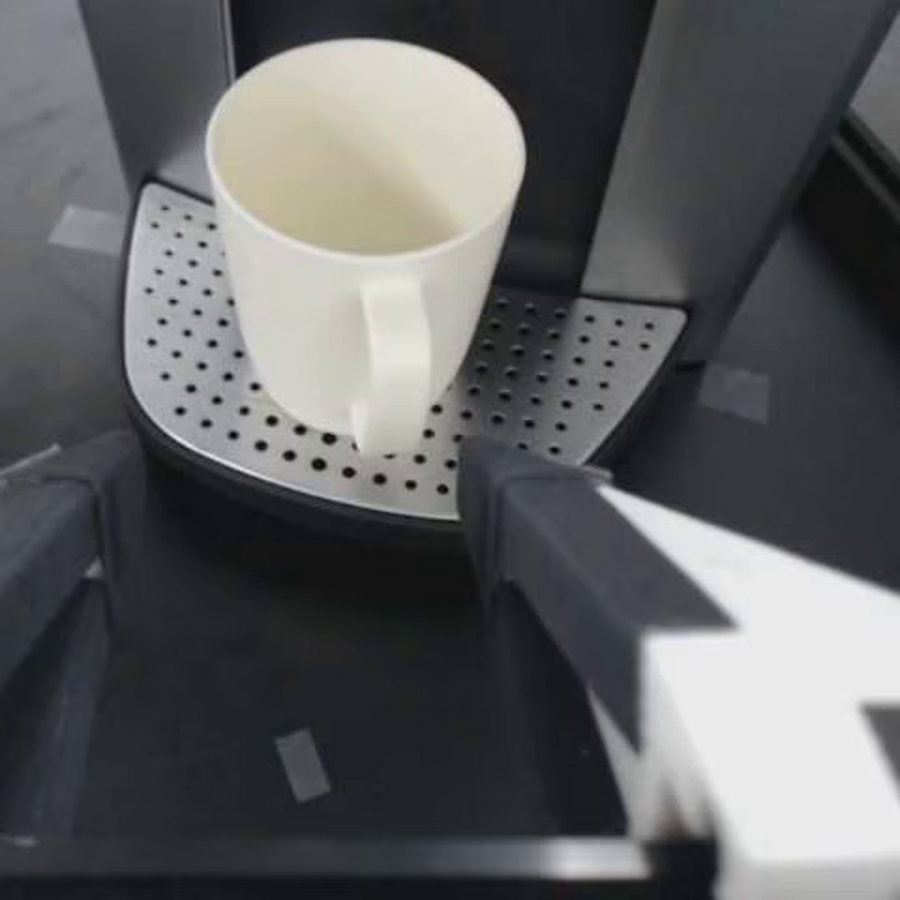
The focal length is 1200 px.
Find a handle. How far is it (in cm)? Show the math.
Position in the image: (389, 413)
Edges: (370, 365), (429, 369)
Size in pixels = sqrt((429 - 370)**2 + (369 - 365)**2) = 59 px
Physical size ~ 1.4 cm
Distance = focal length * physical size / size in pixels = 1200 * 1.4 / 59 = 28.5 cm
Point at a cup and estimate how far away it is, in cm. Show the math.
Position in the image: (368, 158)
Edges: (285, 408), (400, 43)
Size in pixels = sqrt((400 - 285)**2 + (408 - 43)**2) = 383 px
Physical size ~ 10.7 cm
Distance = focal length * physical size / size in pixels = 1200 * 10.7 / 383 = 33.5 cm
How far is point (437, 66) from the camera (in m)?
0.305
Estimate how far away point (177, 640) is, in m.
0.350
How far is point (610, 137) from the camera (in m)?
0.331
